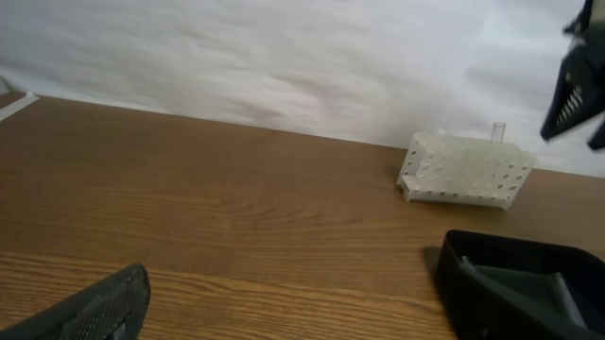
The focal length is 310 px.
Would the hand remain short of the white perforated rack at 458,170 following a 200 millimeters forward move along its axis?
yes
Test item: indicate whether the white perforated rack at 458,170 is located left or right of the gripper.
That's right.
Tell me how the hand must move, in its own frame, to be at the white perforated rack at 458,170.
Go 222 millimeters to the right, 130 millimeters down and 354 millimeters forward.
